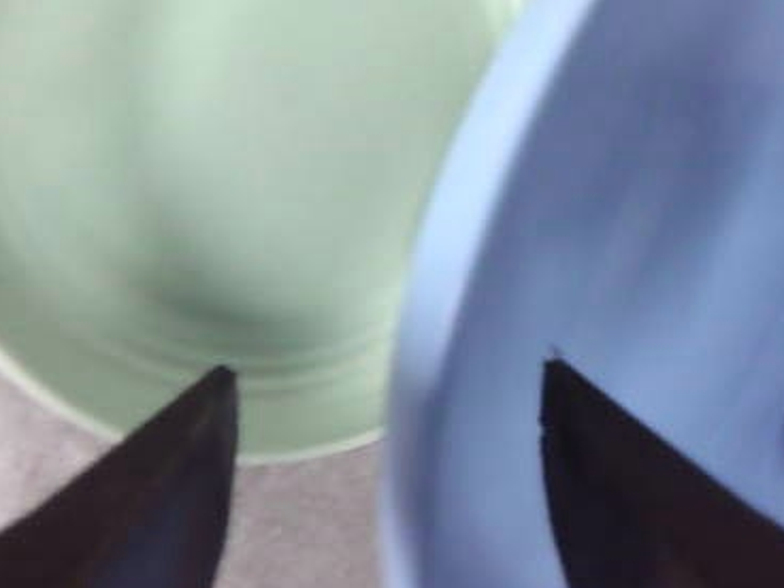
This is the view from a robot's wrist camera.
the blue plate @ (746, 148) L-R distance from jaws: Right: 7 cm
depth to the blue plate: 19 cm
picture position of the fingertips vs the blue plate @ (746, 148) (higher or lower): Lower
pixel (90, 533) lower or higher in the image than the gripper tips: Lower
